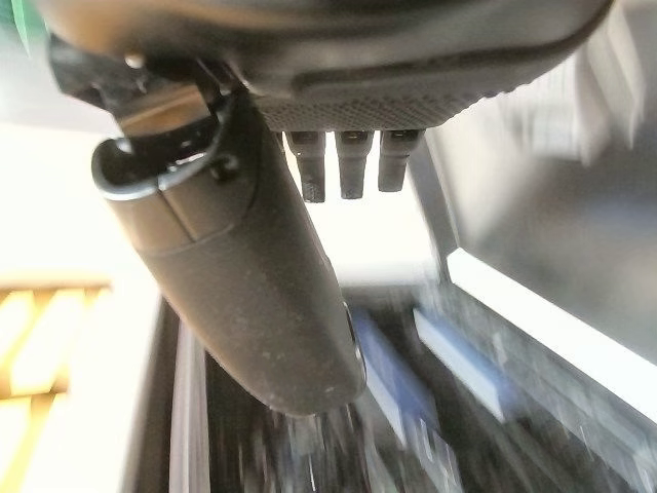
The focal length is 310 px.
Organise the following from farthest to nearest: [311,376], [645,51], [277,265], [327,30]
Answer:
1. [645,51]
2. [311,376]
3. [277,265]
4. [327,30]

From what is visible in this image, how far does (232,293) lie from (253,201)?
20mm

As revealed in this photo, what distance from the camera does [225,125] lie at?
0.161 feet

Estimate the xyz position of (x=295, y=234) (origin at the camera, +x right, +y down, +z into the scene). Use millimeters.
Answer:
(-7, -4, 65)

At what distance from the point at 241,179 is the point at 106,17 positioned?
0.084ft

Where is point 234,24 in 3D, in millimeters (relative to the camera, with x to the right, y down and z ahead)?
(-12, -30, 40)

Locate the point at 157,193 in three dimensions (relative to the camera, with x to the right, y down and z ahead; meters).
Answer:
(-0.027, -0.010, 0.049)

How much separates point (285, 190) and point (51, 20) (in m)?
0.039

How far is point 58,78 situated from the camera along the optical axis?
0.046 m

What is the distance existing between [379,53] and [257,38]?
0.018 meters

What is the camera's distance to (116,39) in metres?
0.042

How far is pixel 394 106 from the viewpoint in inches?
2.56

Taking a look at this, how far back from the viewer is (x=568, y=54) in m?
0.050

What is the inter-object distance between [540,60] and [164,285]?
77 mm

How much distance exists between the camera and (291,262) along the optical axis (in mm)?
65

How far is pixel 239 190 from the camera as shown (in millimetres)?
52

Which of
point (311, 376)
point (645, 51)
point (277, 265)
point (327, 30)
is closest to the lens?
point (327, 30)

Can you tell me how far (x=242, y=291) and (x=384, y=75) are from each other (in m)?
0.047

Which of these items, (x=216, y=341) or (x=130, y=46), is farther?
(x=216, y=341)

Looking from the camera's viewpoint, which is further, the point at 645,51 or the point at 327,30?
the point at 645,51

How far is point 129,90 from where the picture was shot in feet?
0.153

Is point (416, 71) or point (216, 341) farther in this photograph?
point (216, 341)

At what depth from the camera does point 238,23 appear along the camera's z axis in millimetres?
40
